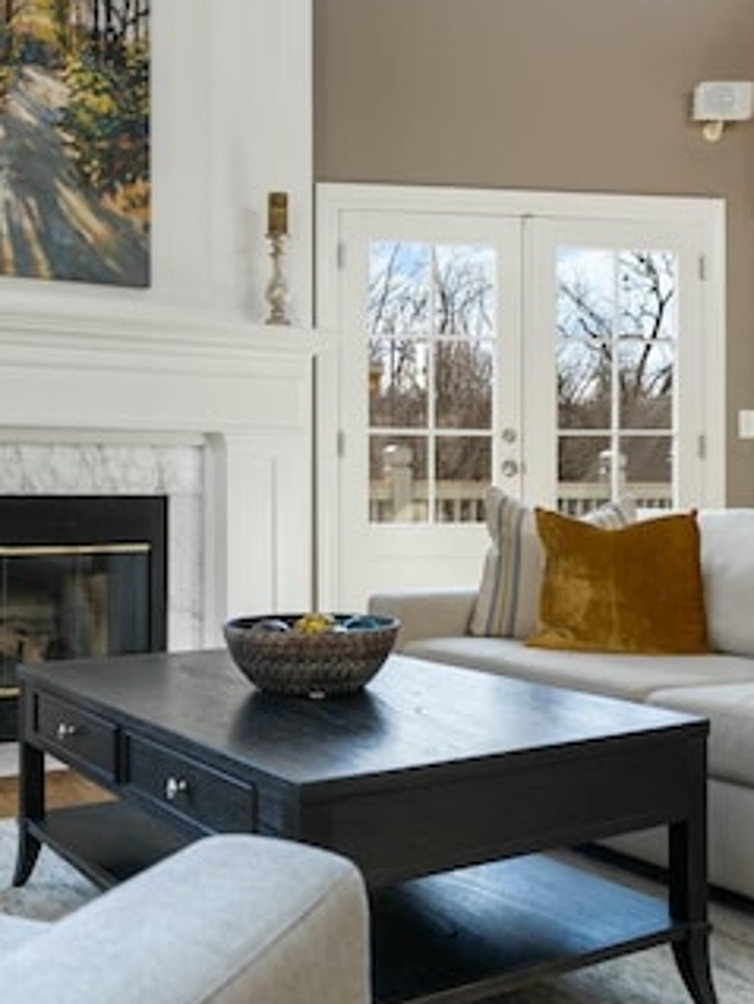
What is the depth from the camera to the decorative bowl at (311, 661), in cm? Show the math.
Edge pixels: (225, 648), (394, 648)
True size across the line of sight ~ 30.3 cm
Apparent size = 394 - 225 = 169 px
Focal length ~ 1270 px
Distance = focal length * true size / apparent size = 1270 * 30.3 / 169 = 227.7 cm
